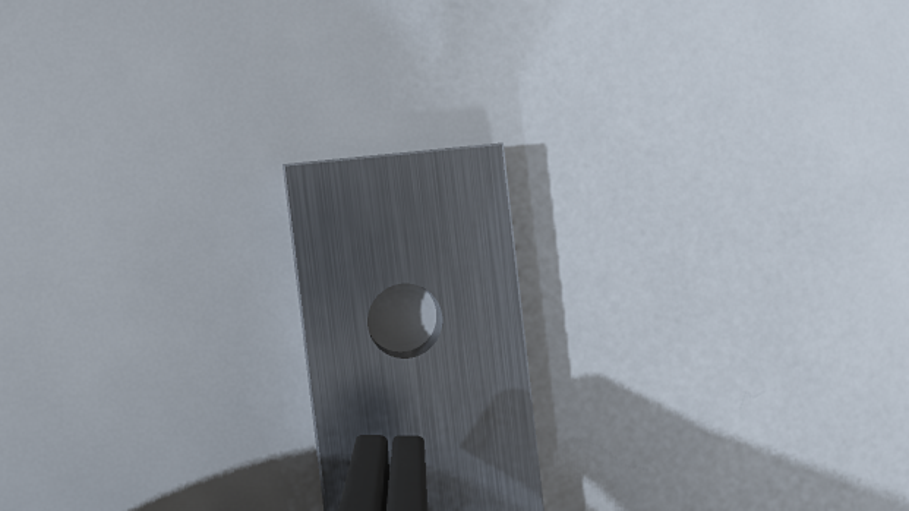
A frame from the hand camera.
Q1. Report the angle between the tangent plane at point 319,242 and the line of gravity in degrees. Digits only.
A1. 90

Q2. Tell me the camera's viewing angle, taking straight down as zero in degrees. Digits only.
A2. 9

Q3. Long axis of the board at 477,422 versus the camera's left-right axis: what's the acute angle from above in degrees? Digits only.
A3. 83

